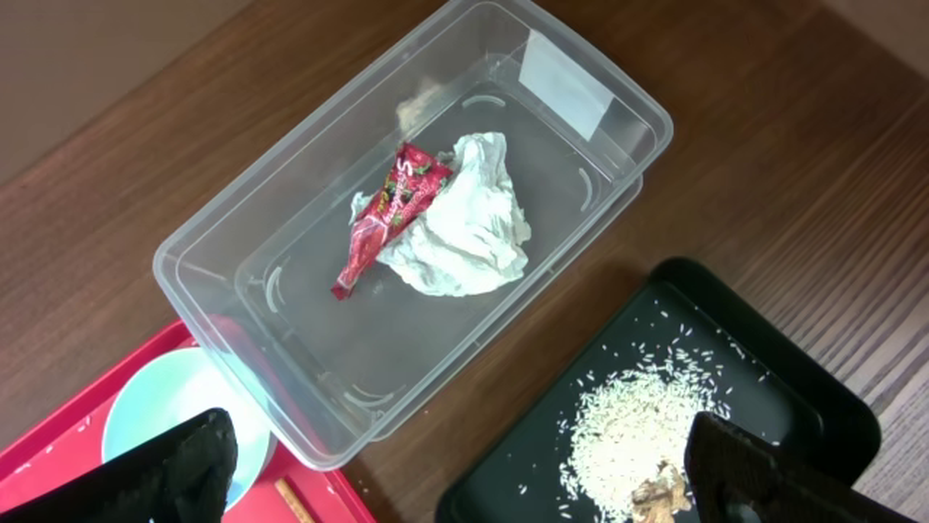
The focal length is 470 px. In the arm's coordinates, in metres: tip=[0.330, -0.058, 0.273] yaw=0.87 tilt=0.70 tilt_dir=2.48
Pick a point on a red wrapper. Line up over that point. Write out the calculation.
Red wrapper: pixel (417, 176)
Spot straight below the gripper: (472, 403)
Offset right in the image ≈ -0.044 m
Offset up in the image ≈ 0.175 m
Image right, in the arm's axes = (cos(yaw), sin(yaw)) = (cos(0.87), sin(0.87)) = (0.645, 0.764)
Image up, in the arm's axes = (-sin(yaw), cos(yaw)) = (-0.764, 0.645)
Move = offset right · image right + offset up · image up = -0.044 · (0.645, 0.764) + 0.175 · (-0.764, 0.645) = (-0.162, 0.079) m
New position = tip + move = (0.330, -0.058) + (-0.162, 0.079) = (0.168, 0.021) m
Distance to move = √((-0.162)² + 0.079²) = 0.180 m
Already lined up (within 0.02 m)? 0.180 ≥ 0.02, so no
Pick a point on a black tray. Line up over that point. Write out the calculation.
Black tray: pixel (799, 408)
Spot straight below the gripper: (472, 403)
Offset right in the image ≈ 0.254 m
Offset up in the image ≈ -0.003 m
Image right, in the arm's axes = (cos(yaw), sin(yaw)) = (cos(0.87), sin(0.87)) = (0.645, 0.764)
Image up, in the arm's axes = (-sin(yaw), cos(yaw)) = (-0.764, 0.645)
Move = offset right · image right + offset up · image up = 0.254 · (0.645, 0.764) + (-0.003) · (-0.764, 0.645) = (0.166, 0.192) m
New position = tip + move = (0.330, -0.058) + (0.166, 0.192) = (0.496, 0.134) m
Distance to move = √(0.166² + 0.192²) = 0.254 m
Already lined up (within 0.02 m)? 0.254 ≥ 0.02, so no
